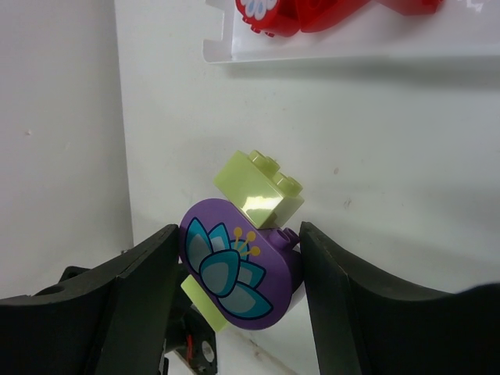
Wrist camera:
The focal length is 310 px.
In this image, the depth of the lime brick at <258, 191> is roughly 13.2 centimeters.
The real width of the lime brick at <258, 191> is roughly 3.7 centimeters.
